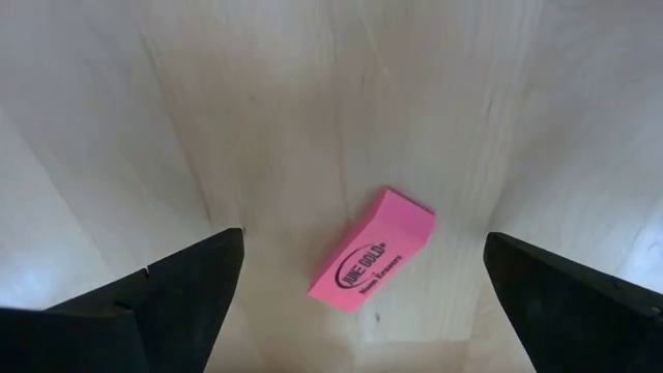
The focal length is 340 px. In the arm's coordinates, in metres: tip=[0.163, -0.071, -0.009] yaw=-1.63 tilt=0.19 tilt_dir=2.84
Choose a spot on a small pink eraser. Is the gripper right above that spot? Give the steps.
Small pink eraser: at (370, 262)
Going straight down, the gripper lands at: (365, 248)
Error right in the image ≈ 0.001 m
Error up in the image ≈ -0.006 m
Image right, in the arm's axes = (cos(yaw), sin(yaw)) = (cos(-1.63), sin(-1.63)) = (-0.059, -0.998)
Image up, in the arm's axes = (-sin(yaw), cos(yaw)) = (0.998, -0.059)
Move = error right × image right + error up × image up = 0.001 × (-0.059, -0.998) + (-0.006) × (0.998, -0.059) = (-0.006, -0.001) m
Goal = tip + move = (0.163, -0.071) + (-0.006, -0.001) = (0.157, -0.072) m
Length of the move = √((-0.006)² + (-0.001)²) = 0.006 m
Lined up (within 0.02 m)? 0.006 < 0.02, so yes
